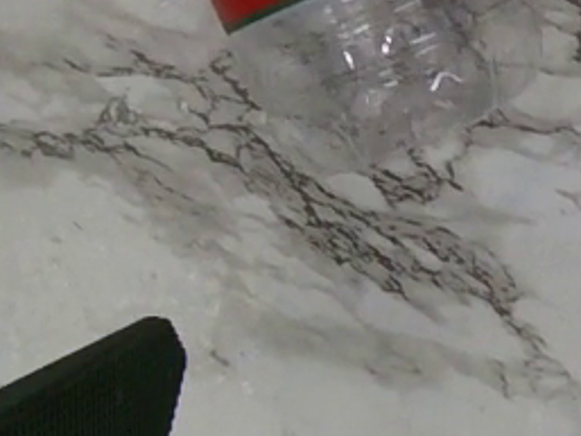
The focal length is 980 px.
the surface at <523, 254> depth from viewpoint: 26 cm
depth to the surface at <132, 172>: 26 cm
Distance (the surface at <39, 326>, the surface at <39, 224>): 3 cm
the surface at <39, 224> depth from viewpoint: 27 cm
